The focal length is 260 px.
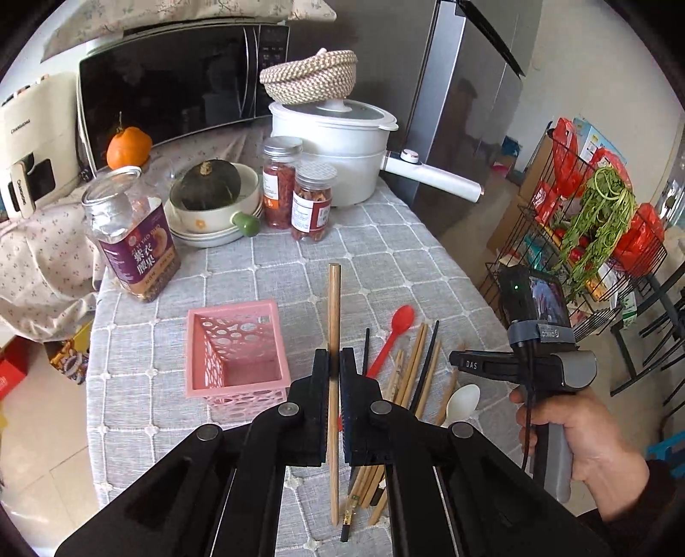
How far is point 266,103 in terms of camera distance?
0.490 metres

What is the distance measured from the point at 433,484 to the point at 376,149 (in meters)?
0.472

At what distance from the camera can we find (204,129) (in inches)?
17.51

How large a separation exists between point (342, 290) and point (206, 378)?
0.224 meters

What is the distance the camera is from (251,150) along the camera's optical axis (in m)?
0.599

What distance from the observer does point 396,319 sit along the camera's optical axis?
340 millimetres

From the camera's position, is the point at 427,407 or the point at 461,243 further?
the point at 461,243

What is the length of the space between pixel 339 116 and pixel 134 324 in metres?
0.449

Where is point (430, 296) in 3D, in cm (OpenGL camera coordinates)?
(14.6, -1.1, -38.2)

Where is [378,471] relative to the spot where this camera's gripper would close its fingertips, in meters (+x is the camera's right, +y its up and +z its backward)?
(0.043, -0.145, -0.080)

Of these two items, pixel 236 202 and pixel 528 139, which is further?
pixel 528 139

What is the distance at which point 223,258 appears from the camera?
373mm

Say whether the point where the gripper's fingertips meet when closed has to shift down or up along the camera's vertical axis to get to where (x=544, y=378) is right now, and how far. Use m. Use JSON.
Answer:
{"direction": "down", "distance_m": 0.035}

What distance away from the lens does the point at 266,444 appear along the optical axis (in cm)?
5.8

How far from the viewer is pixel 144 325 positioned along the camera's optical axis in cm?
27.8

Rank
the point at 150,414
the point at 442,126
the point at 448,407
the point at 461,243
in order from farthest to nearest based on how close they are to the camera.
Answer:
the point at 461,243, the point at 442,126, the point at 448,407, the point at 150,414

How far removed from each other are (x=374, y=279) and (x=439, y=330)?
4.87 inches

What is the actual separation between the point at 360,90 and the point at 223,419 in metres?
0.749

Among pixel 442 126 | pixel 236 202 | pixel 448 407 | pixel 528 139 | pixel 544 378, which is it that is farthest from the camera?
pixel 528 139

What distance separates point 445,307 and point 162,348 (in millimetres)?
396

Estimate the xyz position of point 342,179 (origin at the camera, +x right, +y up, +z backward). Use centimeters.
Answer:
(1.4, 19.1, -43.0)

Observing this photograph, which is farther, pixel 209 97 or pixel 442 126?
pixel 442 126

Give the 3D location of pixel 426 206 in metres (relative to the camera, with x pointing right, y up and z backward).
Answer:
(0.274, 0.247, -0.727)

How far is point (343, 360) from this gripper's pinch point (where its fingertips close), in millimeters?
19

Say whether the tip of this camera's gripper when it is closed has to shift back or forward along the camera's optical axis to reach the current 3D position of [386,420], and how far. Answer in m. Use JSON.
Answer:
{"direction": "back", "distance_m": 0.062}

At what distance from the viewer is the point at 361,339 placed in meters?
0.322

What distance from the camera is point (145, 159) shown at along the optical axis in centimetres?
30.7
